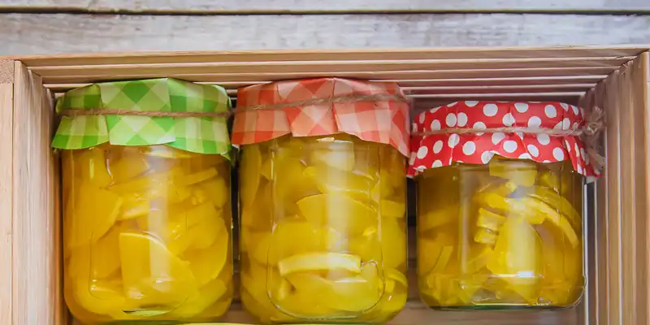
- Estimate the camera's range to the tall glass jar @ (500, 205). Give it in inches. Tell me briefly.
- 20.4 inches.
- how far is the orange checkered fabric cover @ (321, 112) from the green checkered fabric cover @ (146, 125) in real life
Give it in inches. Tell me briefly.
- The distance is about 3.5 inches.
- What depth would a depth sensor at the camera report for the green checkered fabric cover @ (146, 125)? Give it in inches. Tell me briefly.
- I'd estimate 19.9 inches.
- Determine whether the orange checkered fabric cover @ (321, 112) is located at a distance greater than 50 inches from the camera.
- No.
- Determine whether the red polka dot fabric cover @ (497, 141) is located at a distance greater than 10 inches from the camera.
- Yes.
